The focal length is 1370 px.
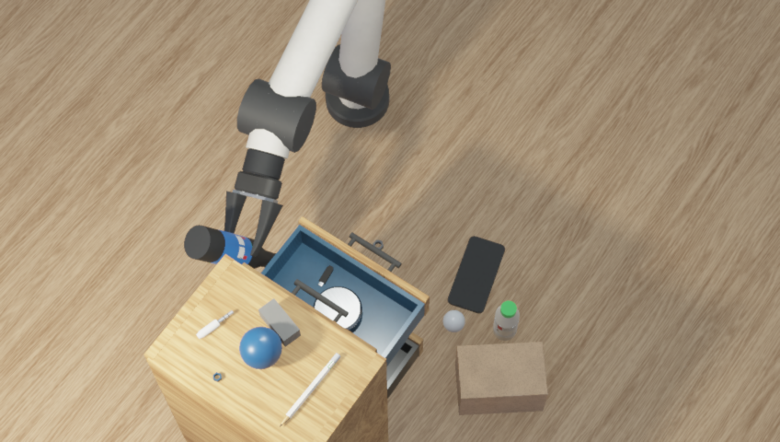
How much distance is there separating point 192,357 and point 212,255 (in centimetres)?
25.2

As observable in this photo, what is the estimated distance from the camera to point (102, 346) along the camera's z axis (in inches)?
104.50

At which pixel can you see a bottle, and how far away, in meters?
(222, 244), 2.375 meters

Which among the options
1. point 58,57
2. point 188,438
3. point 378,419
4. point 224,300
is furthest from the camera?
point 58,57

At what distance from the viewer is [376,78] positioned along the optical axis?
2744 millimetres

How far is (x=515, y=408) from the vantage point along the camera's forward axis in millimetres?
2568

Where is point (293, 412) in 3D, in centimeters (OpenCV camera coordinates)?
(-14.9, 29.5, 212.0)

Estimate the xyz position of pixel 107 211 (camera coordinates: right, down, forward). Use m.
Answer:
(-0.573, -0.020, 2.781)

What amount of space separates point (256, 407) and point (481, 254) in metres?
0.744

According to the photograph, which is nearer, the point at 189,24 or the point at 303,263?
the point at 303,263

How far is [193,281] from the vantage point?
2.713 metres

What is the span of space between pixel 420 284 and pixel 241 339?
647 millimetres

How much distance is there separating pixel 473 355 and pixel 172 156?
0.775 meters

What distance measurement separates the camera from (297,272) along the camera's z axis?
2416mm

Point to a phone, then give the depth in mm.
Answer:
(476, 274), 2706 mm

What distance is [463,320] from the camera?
2636 mm

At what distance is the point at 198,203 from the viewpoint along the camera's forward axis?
9.144 ft

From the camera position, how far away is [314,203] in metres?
2.786

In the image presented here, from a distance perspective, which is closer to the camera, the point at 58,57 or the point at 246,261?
the point at 246,261
